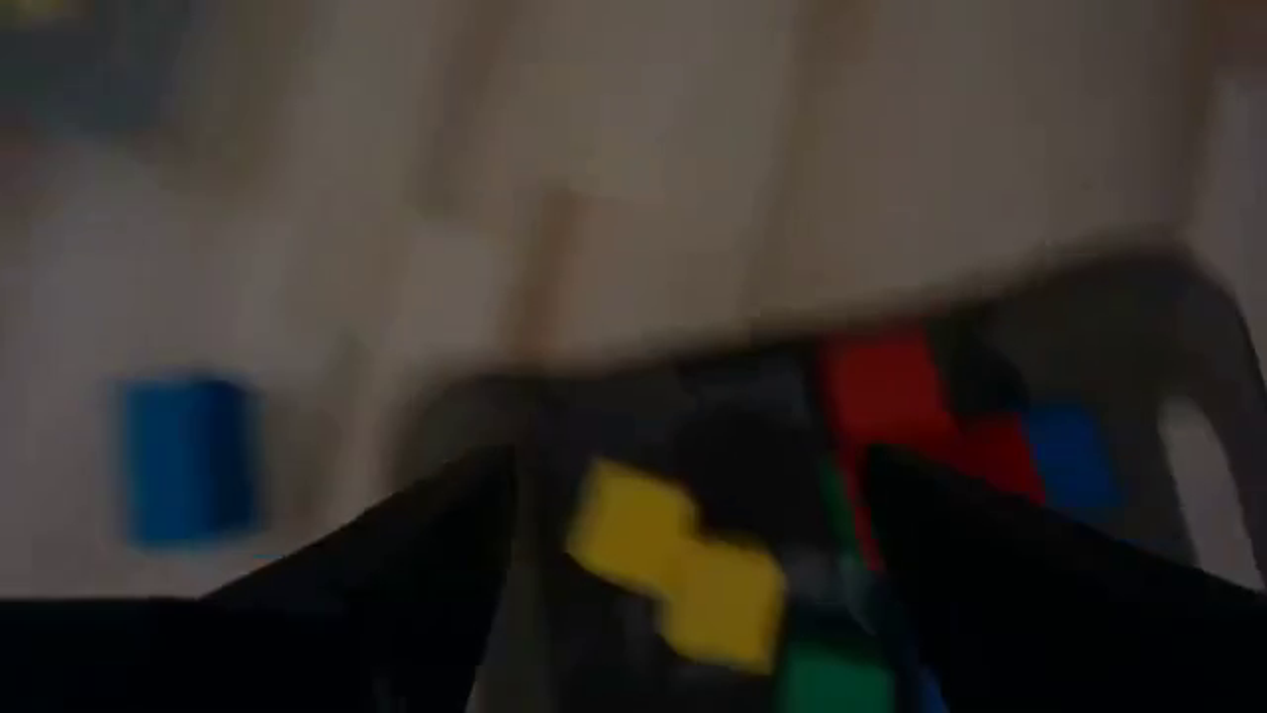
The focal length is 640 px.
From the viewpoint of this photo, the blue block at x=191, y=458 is 219 mm away.
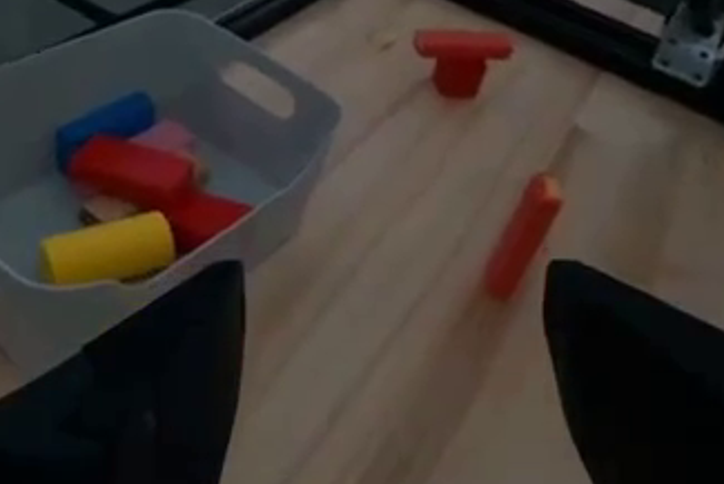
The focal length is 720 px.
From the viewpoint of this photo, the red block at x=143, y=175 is 387 mm away.
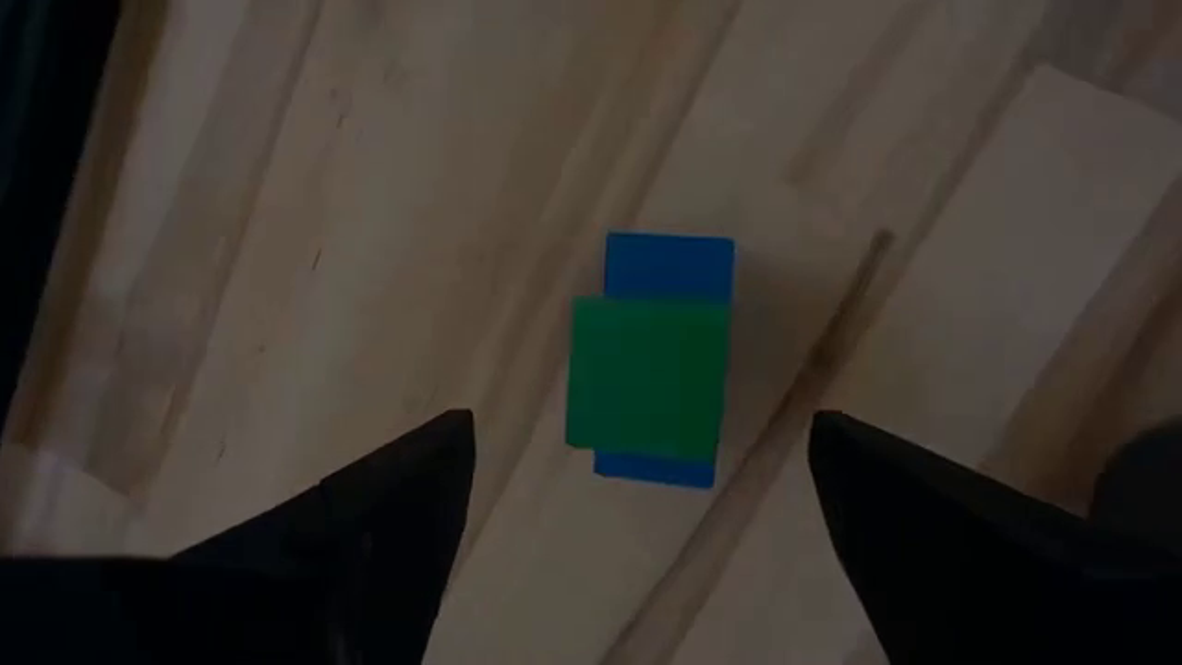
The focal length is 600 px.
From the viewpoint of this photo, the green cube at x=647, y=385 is 117 mm away.
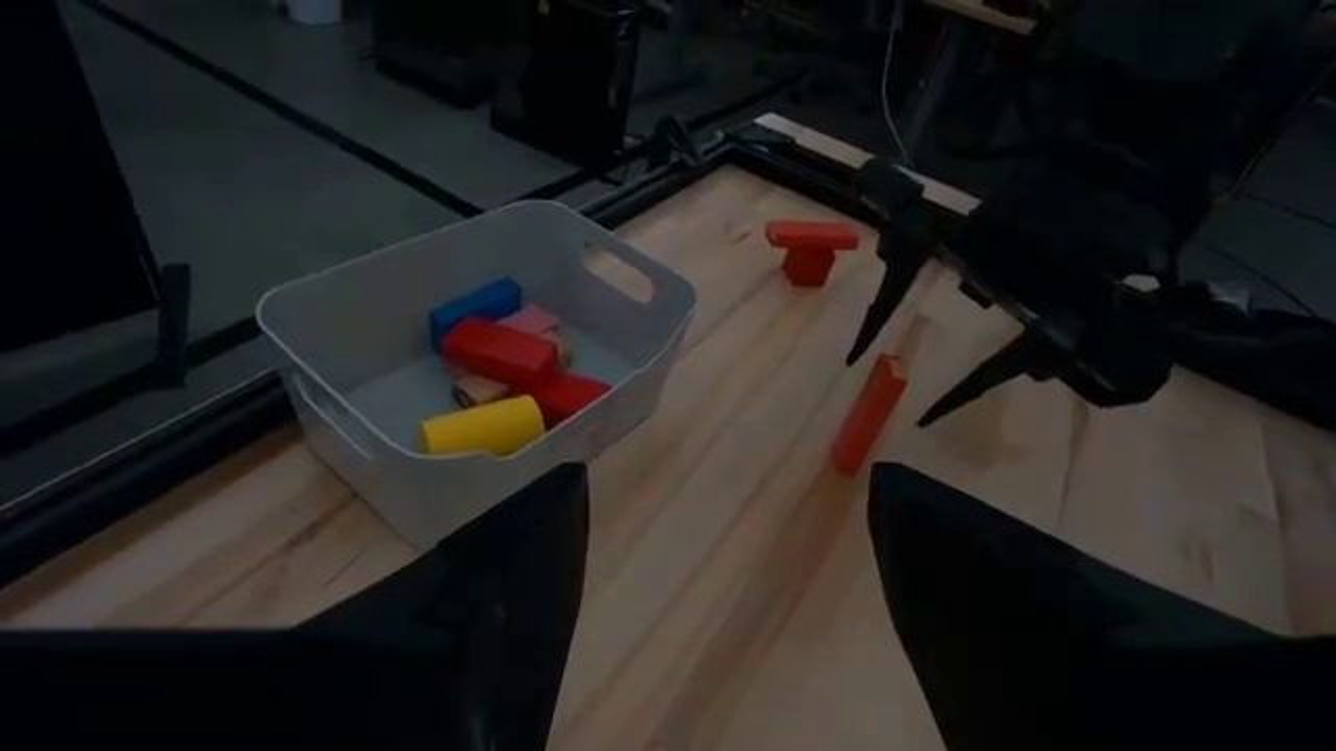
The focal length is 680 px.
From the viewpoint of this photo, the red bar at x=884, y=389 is 376 mm away.
